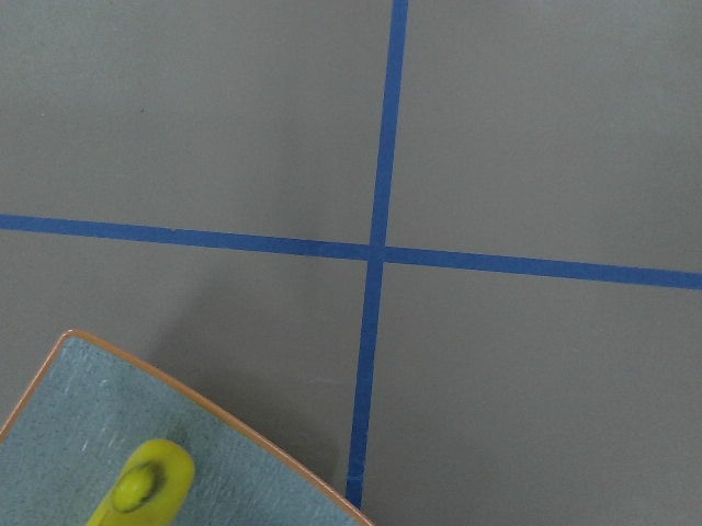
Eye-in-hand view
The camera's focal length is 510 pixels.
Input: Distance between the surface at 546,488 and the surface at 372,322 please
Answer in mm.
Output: 142 mm
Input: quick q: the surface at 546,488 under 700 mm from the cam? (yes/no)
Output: yes
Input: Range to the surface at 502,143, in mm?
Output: 319 mm
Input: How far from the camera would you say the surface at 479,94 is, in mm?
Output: 323 mm
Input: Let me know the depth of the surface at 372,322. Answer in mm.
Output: 318 mm
